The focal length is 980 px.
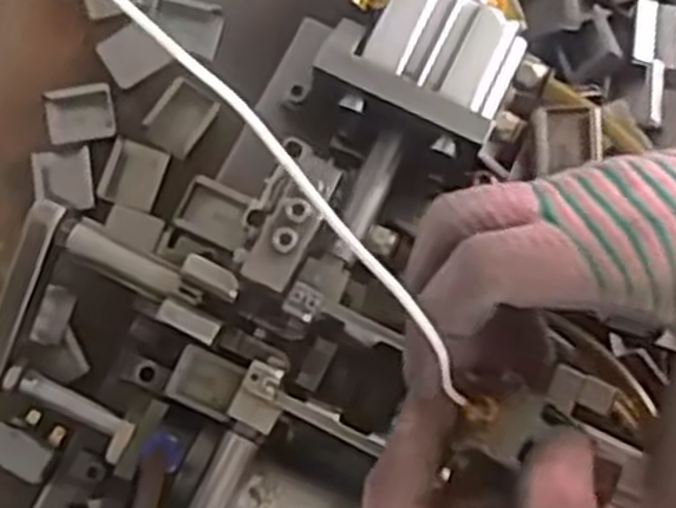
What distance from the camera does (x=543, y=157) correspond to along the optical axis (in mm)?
408

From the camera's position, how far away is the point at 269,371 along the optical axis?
0.379m

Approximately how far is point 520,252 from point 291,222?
0.127 m

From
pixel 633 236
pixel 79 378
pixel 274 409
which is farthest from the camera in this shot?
pixel 79 378

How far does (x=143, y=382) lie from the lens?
43.5 cm

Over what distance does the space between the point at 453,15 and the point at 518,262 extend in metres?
0.160

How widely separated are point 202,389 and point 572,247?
21.4 centimetres

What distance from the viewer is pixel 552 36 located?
0.469m

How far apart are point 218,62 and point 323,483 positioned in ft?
0.680

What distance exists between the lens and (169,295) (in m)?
0.390

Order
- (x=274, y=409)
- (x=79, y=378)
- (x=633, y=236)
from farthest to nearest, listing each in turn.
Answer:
1. (x=79, y=378)
2. (x=274, y=409)
3. (x=633, y=236)

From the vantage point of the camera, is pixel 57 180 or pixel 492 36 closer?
pixel 492 36

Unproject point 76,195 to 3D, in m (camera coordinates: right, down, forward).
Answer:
(-0.124, -0.027, 0.466)

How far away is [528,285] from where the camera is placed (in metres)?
0.271

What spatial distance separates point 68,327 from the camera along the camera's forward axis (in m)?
0.452

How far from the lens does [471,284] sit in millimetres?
273

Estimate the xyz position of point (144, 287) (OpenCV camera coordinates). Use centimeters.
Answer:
(-7.8, 1.3, 39.5)

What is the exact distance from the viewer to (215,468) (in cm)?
39.9

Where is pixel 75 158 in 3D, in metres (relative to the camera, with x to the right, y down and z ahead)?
(-0.126, -0.046, 0.471)

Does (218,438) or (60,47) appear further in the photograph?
(60,47)

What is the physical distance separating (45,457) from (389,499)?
0.198 m

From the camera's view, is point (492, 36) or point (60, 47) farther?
point (60, 47)

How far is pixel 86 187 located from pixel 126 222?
0.084 feet
